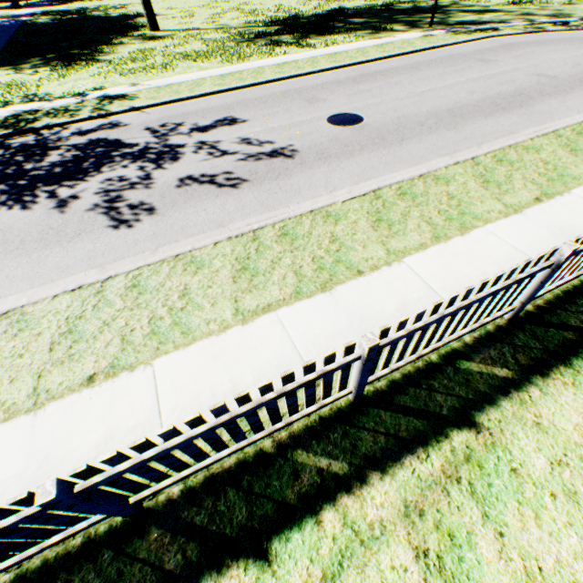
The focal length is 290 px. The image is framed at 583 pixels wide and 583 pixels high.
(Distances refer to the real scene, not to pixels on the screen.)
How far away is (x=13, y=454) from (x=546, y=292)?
6.81m

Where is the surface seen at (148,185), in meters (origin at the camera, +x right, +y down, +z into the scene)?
(-3.44, -2.56, 7.04)

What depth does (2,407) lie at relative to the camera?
3.53m

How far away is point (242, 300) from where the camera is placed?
4395 mm

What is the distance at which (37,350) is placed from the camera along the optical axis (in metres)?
4.03

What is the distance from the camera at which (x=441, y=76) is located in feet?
36.3

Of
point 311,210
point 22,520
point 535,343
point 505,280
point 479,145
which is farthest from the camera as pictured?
point 479,145

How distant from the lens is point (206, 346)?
12.9ft

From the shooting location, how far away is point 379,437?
3.16 m

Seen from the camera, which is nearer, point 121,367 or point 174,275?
point 121,367

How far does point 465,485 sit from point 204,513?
101 inches

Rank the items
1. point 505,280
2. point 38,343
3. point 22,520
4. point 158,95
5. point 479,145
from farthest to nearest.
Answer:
1. point 158,95
2. point 479,145
3. point 38,343
4. point 505,280
5. point 22,520

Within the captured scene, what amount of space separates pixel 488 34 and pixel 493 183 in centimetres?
1508

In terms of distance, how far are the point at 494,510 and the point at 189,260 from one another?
198 inches

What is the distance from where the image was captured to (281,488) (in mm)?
2914

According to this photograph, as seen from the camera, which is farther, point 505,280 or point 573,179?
point 573,179

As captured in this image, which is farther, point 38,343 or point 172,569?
point 38,343

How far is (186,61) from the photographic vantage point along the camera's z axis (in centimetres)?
1519

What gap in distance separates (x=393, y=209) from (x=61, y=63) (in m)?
22.2

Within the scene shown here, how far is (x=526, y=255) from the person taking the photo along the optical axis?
4.65 m

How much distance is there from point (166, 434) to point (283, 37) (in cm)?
2290

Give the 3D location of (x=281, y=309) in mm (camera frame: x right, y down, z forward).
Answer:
(-153, 259, 4250)

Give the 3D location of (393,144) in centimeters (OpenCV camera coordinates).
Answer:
(270, -388, 768)
